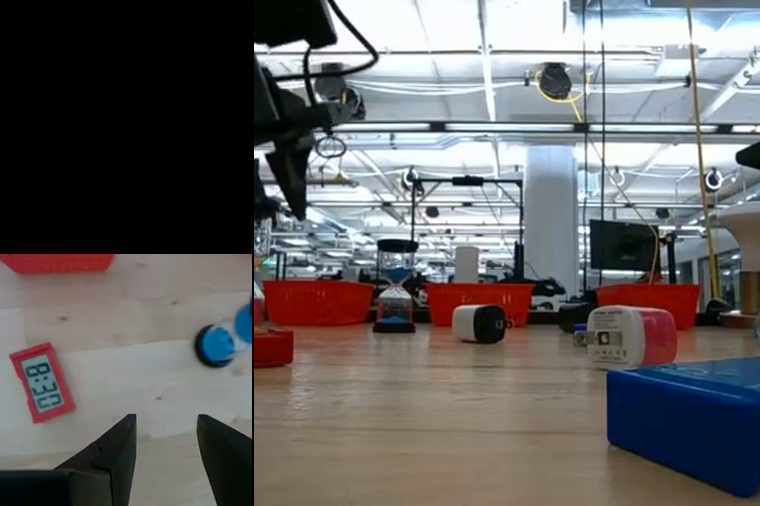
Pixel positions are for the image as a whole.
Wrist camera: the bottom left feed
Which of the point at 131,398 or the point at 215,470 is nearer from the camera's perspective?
the point at 215,470

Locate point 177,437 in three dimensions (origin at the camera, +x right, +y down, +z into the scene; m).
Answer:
(0.051, 0.056, 0.217)

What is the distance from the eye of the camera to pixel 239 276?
252 mm

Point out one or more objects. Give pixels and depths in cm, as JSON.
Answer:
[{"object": "blue sand timer", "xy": [248, 324], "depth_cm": 15.0}]

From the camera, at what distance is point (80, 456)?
0.220ft

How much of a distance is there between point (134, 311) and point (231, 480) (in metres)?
0.190

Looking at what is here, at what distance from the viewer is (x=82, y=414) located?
8.20 inches

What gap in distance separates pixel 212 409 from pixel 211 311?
0.347 ft

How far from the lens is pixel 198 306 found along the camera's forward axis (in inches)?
9.43

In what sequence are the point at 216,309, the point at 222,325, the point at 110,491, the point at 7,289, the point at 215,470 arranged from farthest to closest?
the point at 216,309 > the point at 7,289 > the point at 222,325 > the point at 215,470 > the point at 110,491

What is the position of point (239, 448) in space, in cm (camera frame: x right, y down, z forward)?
(3.5, 2.2, 6.7)

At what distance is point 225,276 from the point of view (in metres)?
0.250

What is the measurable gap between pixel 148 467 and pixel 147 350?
111 mm

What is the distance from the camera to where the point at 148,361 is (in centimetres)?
22.3

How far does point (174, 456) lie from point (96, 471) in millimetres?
173

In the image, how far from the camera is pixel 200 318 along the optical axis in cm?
23.8

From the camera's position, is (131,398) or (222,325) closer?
(222,325)

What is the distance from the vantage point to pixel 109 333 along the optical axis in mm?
222
